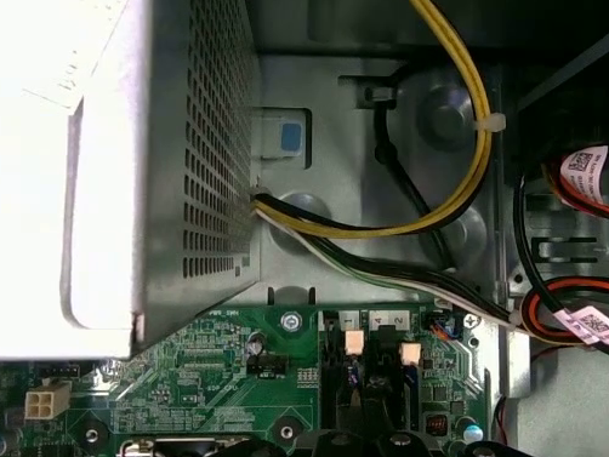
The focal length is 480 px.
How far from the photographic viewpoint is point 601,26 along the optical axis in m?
0.167

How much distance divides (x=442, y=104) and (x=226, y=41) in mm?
128

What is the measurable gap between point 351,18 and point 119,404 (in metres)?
0.172

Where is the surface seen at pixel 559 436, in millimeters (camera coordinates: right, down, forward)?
(114, 93, 208)

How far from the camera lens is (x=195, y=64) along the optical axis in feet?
0.261

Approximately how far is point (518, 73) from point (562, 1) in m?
0.053

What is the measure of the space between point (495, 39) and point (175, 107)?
0.529 feet

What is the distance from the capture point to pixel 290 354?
19.3cm

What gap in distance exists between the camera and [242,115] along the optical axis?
0.465 feet

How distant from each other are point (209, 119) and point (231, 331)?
0.392ft

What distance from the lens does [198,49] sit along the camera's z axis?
81mm

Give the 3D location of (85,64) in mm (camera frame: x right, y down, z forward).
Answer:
(-24, -18, 54)

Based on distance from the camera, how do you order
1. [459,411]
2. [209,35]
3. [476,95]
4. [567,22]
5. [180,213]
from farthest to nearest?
1. [459,411]
2. [567,22]
3. [476,95]
4. [209,35]
5. [180,213]

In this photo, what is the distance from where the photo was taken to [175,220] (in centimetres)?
6.8

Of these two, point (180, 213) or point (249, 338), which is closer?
point (180, 213)

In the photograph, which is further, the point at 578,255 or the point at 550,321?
the point at 578,255

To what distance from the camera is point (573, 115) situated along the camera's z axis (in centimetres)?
15.0

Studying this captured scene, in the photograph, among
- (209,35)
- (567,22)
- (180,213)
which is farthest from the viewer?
(567,22)

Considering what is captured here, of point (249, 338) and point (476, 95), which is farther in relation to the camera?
point (249, 338)

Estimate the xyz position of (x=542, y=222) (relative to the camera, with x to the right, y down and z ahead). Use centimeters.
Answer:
(10.4, -0.3, 20.3)

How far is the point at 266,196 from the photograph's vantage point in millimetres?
183

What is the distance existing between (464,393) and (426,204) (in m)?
0.080

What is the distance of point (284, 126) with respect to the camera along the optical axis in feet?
0.686
